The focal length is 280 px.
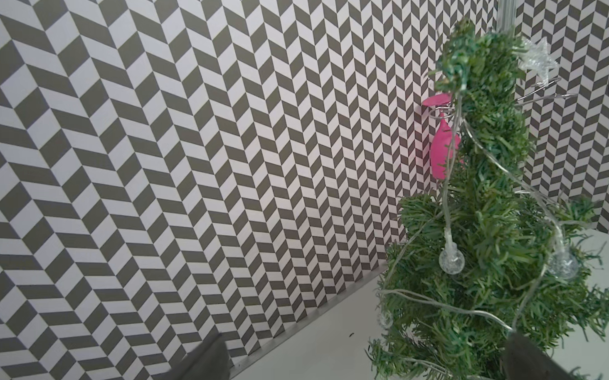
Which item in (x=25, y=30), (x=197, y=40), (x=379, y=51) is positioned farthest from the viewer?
(x=379, y=51)

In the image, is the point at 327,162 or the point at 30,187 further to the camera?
the point at 327,162

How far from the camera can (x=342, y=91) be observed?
20.17 inches

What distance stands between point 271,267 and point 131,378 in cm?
47.7

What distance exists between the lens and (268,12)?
0.417 meters

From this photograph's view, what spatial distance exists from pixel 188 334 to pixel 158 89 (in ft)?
1.198

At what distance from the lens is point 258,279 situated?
0.538m

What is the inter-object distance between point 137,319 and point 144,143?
0.245 meters

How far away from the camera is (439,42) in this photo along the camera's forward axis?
0.588 meters

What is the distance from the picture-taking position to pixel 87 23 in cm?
34.2

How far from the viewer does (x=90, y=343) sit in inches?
17.33

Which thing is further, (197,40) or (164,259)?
(164,259)

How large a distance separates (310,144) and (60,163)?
0.333 meters

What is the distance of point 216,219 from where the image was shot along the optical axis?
1.563 feet

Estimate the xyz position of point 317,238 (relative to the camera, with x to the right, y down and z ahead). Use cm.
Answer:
(3.2, 9.4, 58.2)

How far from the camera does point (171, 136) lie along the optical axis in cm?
41.3

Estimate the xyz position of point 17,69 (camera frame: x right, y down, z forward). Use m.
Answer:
(-0.290, -0.118, 0.332)

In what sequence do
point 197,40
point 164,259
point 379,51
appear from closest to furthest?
point 197,40 < point 164,259 < point 379,51

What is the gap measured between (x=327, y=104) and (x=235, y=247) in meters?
0.288

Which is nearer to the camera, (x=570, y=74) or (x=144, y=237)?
(x=144, y=237)

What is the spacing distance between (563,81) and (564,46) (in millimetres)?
74

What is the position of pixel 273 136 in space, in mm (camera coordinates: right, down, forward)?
(-47, -85, 479)

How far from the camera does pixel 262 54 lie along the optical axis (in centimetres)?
43.2
